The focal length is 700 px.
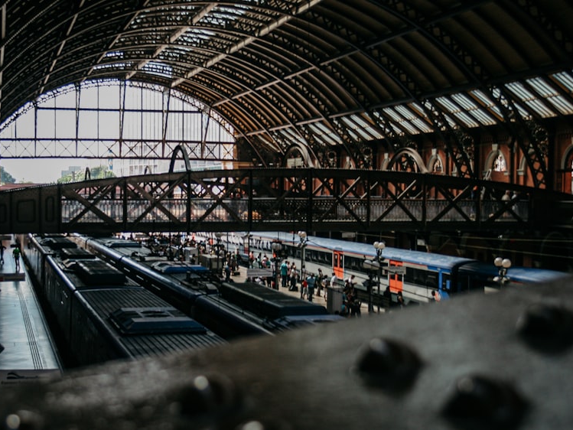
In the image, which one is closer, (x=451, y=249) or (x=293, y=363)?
(x=293, y=363)

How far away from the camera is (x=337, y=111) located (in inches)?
1792

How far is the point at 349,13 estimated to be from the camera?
34.8 meters

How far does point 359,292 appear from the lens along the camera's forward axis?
29638 mm

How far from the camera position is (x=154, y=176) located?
24230 millimetres

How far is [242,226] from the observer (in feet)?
84.2

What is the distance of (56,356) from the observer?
1994 centimetres

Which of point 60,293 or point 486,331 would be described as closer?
point 486,331

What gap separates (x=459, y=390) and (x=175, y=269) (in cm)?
2008

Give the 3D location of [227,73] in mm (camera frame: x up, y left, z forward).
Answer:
(10335, 4292, 50595)

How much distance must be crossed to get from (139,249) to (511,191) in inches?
664

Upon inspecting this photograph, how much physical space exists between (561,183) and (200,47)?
23521 millimetres

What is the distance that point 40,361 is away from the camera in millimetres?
19091

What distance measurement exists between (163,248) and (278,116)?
18957 millimetres

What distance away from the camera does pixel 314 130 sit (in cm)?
5284

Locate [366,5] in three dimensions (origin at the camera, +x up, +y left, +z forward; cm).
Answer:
(1002, -380, 3362)

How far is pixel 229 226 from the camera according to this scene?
25752mm

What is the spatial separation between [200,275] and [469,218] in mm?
13657

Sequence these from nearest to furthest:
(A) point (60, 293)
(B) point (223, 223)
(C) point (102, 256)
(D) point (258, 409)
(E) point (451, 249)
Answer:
(D) point (258, 409) < (A) point (60, 293) < (B) point (223, 223) < (C) point (102, 256) < (E) point (451, 249)

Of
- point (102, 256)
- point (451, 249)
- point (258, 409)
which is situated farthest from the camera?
point (451, 249)

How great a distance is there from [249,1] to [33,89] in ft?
65.8

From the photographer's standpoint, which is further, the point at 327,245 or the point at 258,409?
the point at 327,245

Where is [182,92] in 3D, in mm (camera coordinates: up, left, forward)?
(10914, 9244, 61539)
